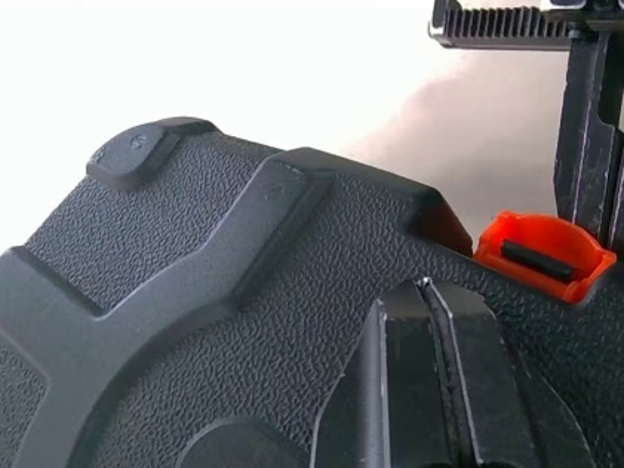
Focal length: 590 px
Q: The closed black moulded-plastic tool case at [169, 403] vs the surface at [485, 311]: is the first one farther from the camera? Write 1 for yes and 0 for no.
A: 1
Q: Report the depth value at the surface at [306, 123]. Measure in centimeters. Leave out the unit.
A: 22
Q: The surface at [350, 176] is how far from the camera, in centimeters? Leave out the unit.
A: 13
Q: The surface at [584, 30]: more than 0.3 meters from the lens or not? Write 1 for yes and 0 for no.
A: 0
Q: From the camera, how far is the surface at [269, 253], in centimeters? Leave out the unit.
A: 12
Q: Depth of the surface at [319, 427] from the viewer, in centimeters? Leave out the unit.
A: 7
